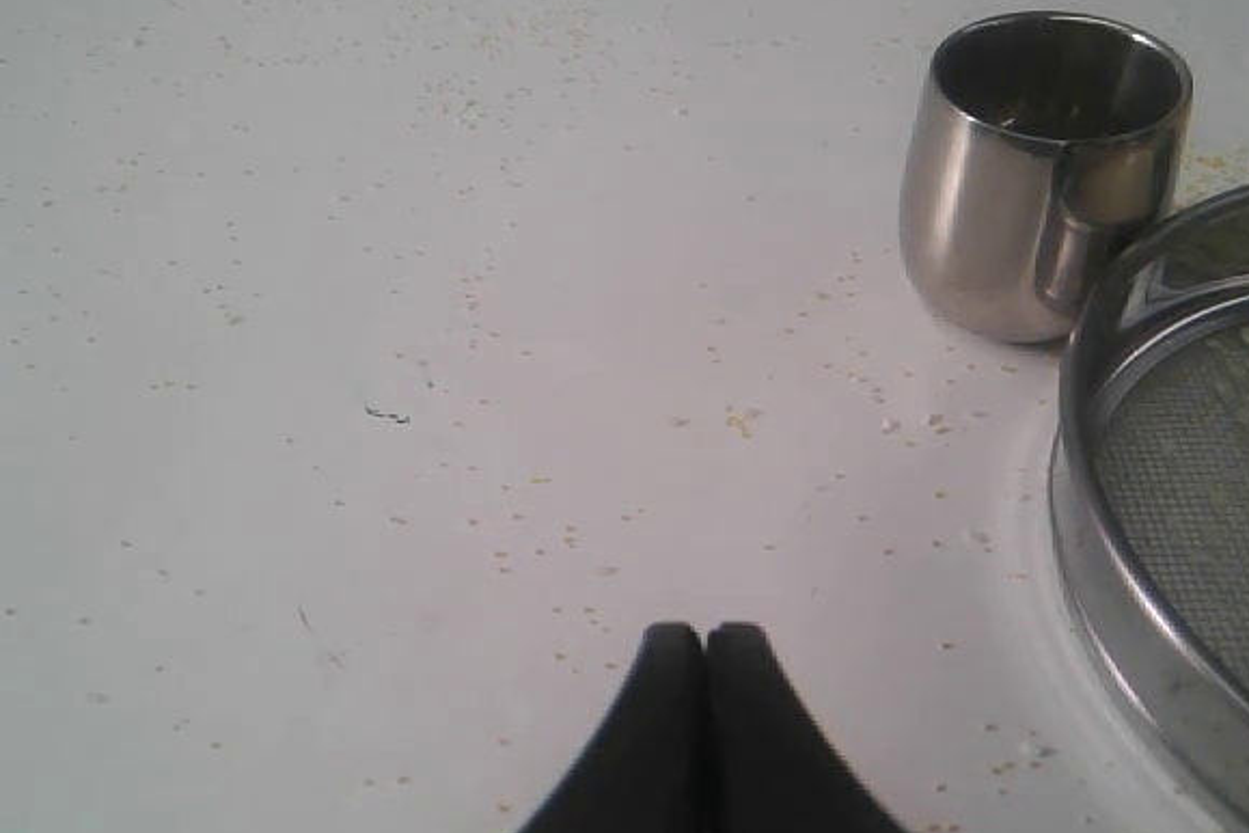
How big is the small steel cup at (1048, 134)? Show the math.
Real span ≈ 9.4 cm
Opposite edges: (1006, 339), (1073, 15)
Span in the image = √((1073 - 1006)² + (339 - 15)²) = 331 px
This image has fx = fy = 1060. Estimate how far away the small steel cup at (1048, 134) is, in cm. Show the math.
Depth = focal length × real span / span in the image = 1060 × 9.4 / 331 = 30.1 cm
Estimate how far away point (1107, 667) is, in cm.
25.5
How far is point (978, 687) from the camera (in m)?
0.25
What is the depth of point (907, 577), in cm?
27.6
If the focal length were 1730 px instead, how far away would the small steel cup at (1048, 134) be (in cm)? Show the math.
Depth = focal length × real span / span in the image = 1730 × 9.4 / 331 = 49.1 cm
